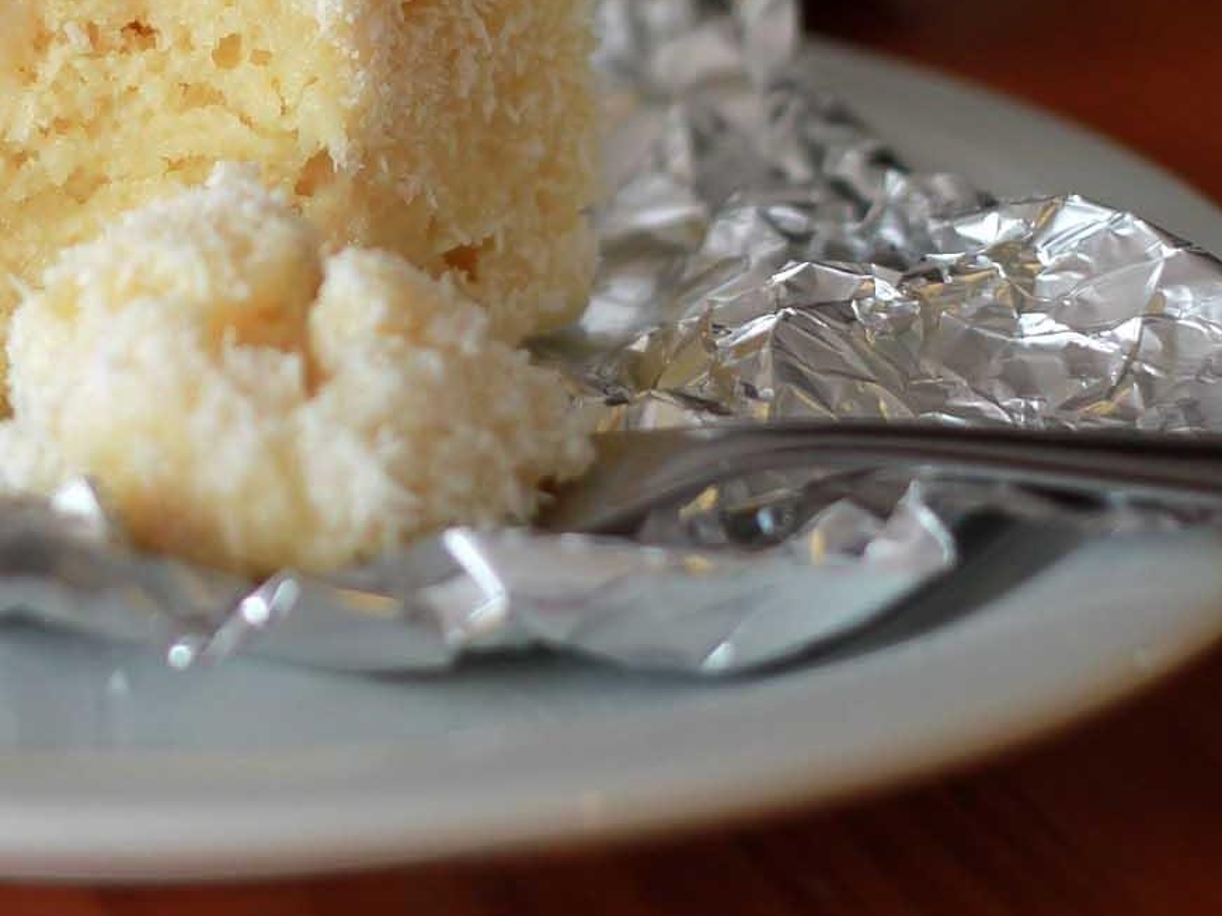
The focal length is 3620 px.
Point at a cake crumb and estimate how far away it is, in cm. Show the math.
Pixel: (271, 390)
Endpoints: (11, 345), (585, 442)
Size in pixels = √((585 − 11)² + (442 − 345)²) = 582 px
Actual size ≈ 3.8 cm
Distance from the camera = focal length × actual size / size in pixels = 3620 × 3.8 / 582 = 23.6 cm
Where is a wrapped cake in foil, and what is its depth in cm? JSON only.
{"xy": [672, 305], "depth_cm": 28.4}
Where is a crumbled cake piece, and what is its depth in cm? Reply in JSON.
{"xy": [115, 68], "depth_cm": 26.2}
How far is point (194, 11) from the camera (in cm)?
26.0
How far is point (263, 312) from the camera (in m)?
0.238
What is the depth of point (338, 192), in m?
0.260
